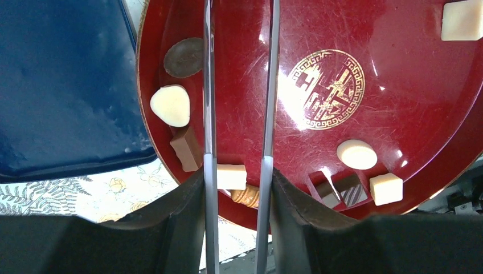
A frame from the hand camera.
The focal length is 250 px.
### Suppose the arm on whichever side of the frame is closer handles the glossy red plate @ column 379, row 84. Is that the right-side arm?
yes

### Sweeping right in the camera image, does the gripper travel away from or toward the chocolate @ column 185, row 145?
away from

